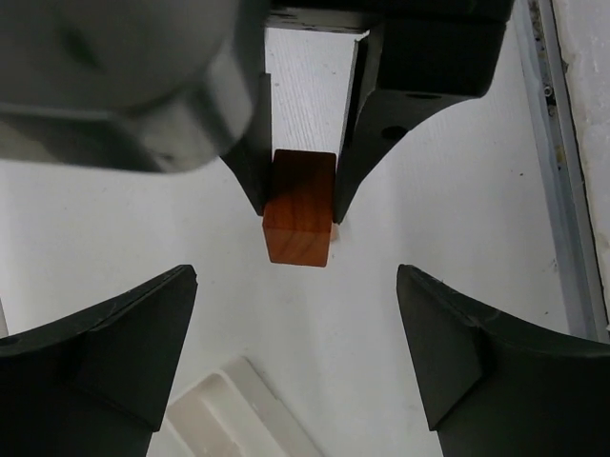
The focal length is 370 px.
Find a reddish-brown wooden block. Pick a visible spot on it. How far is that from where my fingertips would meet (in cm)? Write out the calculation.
Where the fingertips would meet: at (293, 274), depth ≈ 14.9 cm
Reddish-brown wooden block: at (297, 219), depth ≈ 16.3 cm
Forward = object depth - fingertip depth = 16.3 - 14.9 = 1.4 cm
Right of the fingertips ≈ 0.2 cm
Down from the fingertips ≈ -2.2 cm
Total distance = √(forward² + right² + down²) = √(1.4² + 0.2² + (-2.2)²) = 2.6 cm
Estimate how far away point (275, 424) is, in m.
0.396
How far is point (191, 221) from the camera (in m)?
0.444
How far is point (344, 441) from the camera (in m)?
0.422
